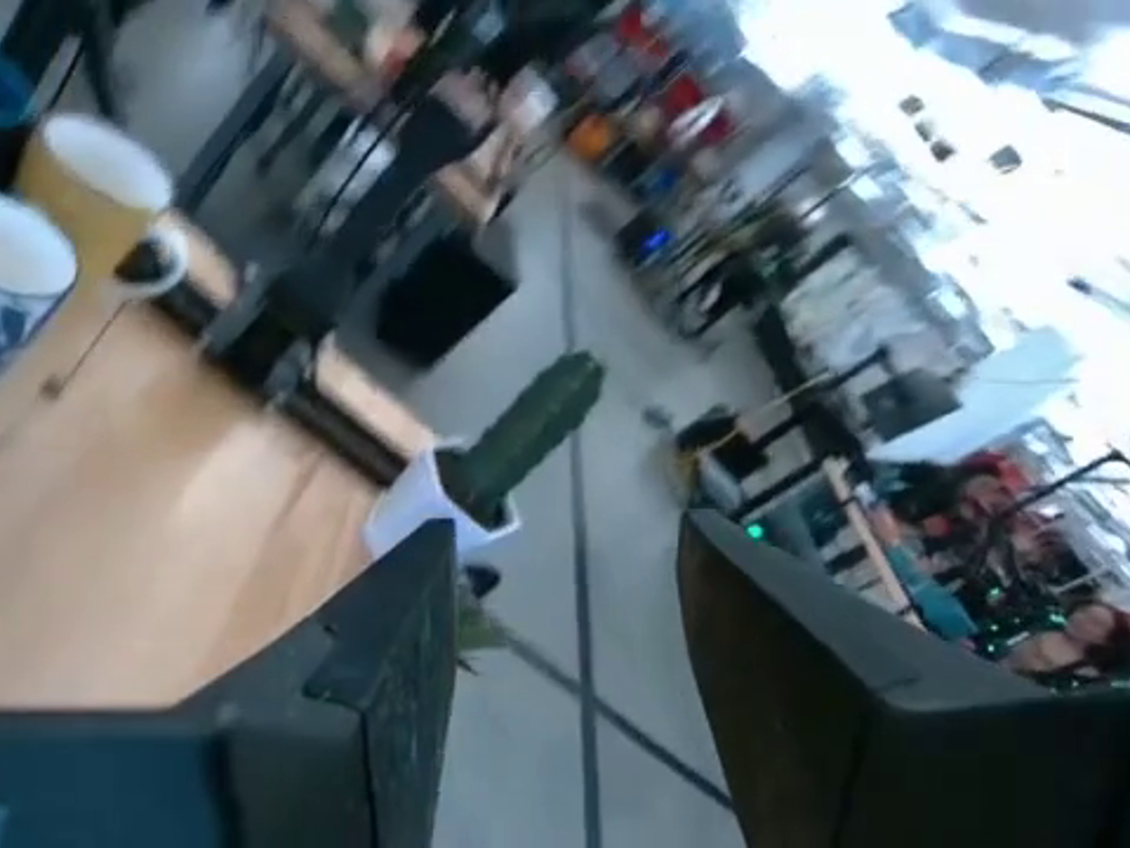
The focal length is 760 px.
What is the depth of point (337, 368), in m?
1.01
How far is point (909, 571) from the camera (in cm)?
281.3
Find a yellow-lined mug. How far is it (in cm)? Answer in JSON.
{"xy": [95, 177], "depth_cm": 49.1}
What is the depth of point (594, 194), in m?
5.36
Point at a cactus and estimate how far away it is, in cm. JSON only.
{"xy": [554, 401], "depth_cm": 75.7}
